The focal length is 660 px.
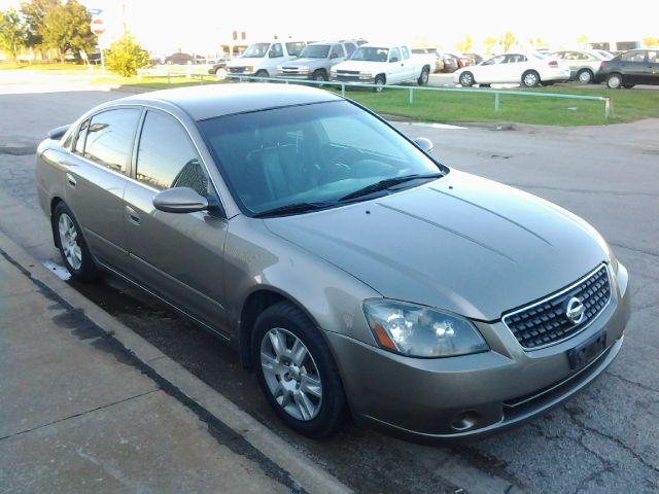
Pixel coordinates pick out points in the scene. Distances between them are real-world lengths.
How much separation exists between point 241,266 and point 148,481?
3.78 ft

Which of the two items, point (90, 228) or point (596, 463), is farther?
point (90, 228)

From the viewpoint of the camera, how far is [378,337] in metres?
2.88

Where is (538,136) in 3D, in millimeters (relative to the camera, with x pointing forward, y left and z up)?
(14305, -4498, 2388)

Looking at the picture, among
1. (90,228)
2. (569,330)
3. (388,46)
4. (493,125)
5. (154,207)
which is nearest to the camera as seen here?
(569,330)

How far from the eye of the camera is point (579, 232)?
12.1 ft

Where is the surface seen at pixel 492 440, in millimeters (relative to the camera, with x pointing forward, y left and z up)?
(3328, -819, -974)

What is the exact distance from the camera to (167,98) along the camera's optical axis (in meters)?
4.58

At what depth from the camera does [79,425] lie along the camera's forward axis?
3453 mm

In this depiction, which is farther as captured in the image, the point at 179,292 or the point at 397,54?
the point at 397,54

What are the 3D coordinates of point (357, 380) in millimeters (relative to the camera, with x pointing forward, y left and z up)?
(2961, -126, -595)

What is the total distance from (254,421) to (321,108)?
2201 millimetres

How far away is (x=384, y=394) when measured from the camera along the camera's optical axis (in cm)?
289

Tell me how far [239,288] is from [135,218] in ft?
4.15

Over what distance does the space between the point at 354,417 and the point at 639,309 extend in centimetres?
271

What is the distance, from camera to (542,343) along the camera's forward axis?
2941mm

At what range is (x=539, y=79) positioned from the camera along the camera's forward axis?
2709 centimetres

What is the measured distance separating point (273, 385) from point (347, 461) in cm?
58

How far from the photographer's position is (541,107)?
63.6 feet

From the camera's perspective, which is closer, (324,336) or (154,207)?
(324,336)

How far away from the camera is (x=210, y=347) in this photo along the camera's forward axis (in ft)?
14.7

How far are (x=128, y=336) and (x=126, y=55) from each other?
3254 centimetres

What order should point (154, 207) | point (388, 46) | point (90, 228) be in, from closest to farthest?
point (154, 207) < point (90, 228) < point (388, 46)
